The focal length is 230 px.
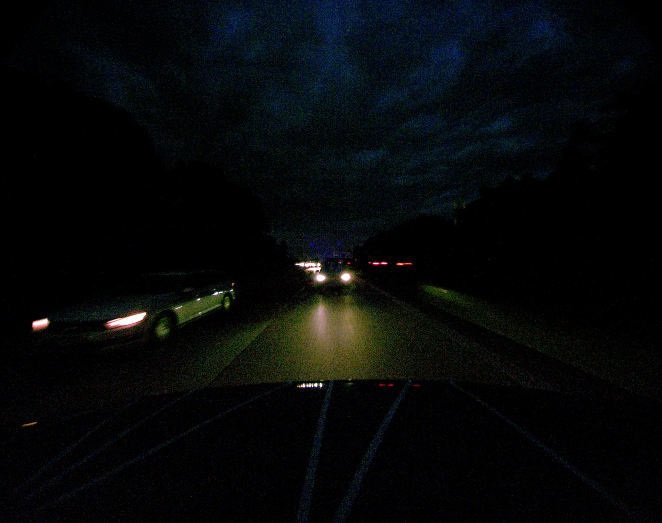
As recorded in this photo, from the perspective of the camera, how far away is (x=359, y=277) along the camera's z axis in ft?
73.1

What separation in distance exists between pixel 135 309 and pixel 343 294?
27.3 ft

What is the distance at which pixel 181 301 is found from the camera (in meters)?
5.21

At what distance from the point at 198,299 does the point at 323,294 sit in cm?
689

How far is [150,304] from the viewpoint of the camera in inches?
187

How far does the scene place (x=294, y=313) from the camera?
7.62 m

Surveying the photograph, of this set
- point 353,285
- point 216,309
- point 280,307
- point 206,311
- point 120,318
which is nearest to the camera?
point 120,318

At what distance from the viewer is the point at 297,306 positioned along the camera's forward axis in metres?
8.74

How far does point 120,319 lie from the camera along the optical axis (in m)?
4.11

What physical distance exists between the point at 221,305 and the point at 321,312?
120 inches

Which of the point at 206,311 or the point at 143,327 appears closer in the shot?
the point at 143,327

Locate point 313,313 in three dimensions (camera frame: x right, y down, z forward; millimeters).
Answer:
(-613, 1596, 7537)

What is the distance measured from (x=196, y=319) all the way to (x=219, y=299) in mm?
1133

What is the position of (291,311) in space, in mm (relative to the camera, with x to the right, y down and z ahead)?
(-1395, 1625, 8024)

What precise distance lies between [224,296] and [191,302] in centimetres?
168

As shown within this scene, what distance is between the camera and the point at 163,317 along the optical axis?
4.55 metres

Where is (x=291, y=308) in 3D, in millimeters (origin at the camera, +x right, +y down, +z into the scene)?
(-1491, 1617, 8410)

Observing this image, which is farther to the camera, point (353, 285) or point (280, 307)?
point (353, 285)

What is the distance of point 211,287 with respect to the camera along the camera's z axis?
679 centimetres

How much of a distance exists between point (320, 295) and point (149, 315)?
7.63 m

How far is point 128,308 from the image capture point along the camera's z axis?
4.51 metres

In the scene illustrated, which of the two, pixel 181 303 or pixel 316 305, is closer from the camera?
pixel 181 303

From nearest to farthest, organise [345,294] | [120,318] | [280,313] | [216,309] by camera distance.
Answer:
[120,318] < [216,309] < [280,313] < [345,294]
